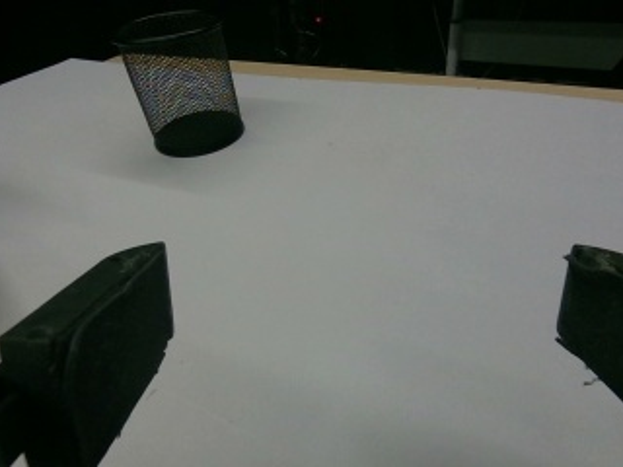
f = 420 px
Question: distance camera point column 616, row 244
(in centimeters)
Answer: ~23.5 cm

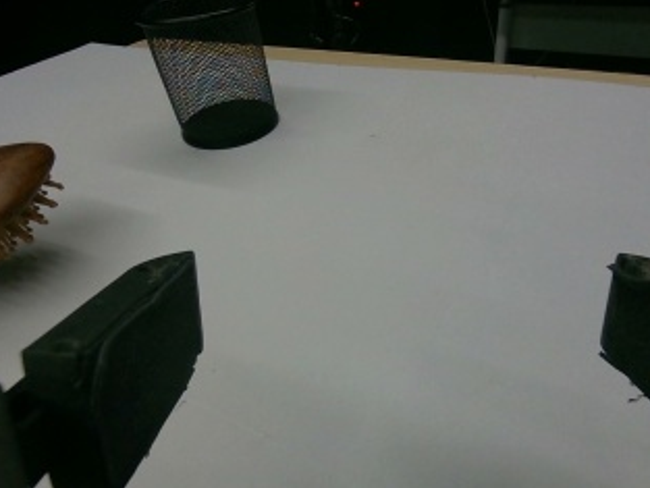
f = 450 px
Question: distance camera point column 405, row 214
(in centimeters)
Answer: ~27.3 cm

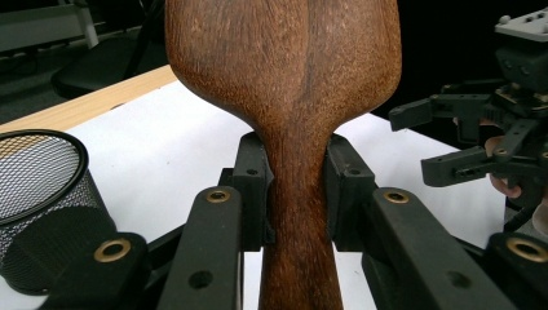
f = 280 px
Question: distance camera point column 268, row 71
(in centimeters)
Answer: ~8.2 cm

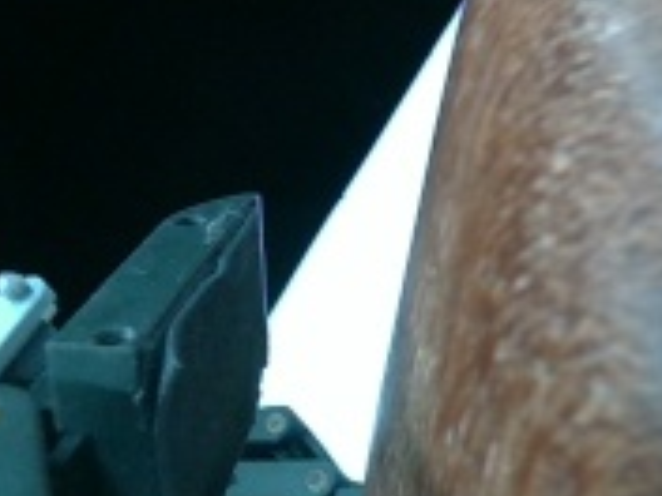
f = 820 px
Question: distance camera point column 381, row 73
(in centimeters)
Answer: ~149.1 cm

